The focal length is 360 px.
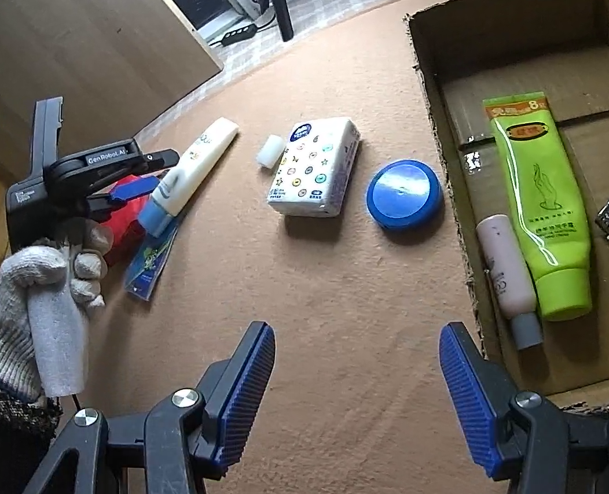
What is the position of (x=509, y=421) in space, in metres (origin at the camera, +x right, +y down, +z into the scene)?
(0.046, 0.042, 0.066)

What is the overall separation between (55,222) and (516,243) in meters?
0.330

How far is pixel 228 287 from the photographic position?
297mm

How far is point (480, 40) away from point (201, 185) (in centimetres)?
30.1

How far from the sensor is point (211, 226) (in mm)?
336

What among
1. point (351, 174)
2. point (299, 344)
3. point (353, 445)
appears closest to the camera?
point (353, 445)

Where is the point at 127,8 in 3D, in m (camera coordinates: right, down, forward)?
(-0.257, -0.318, 0.366)

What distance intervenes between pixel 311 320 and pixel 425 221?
0.335 ft

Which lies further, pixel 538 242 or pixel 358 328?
pixel 358 328

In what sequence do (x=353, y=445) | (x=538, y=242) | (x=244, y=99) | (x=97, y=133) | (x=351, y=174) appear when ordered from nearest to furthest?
1. (x=538, y=242)
2. (x=353, y=445)
3. (x=351, y=174)
4. (x=244, y=99)
5. (x=97, y=133)

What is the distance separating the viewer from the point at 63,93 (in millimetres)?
463

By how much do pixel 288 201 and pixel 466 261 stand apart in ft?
0.482

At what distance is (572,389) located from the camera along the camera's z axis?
0.450 feet

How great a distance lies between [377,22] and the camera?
0.322 m

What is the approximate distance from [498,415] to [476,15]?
0.842 feet

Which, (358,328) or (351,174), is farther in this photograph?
(351,174)

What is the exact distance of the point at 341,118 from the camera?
256 millimetres

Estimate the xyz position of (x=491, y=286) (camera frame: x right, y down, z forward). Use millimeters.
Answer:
(95, 21, 166)

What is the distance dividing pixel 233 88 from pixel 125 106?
223mm

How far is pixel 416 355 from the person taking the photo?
197 millimetres

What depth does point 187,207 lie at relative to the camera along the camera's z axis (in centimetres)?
37.1

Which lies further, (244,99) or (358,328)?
(244,99)

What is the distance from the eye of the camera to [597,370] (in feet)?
0.430
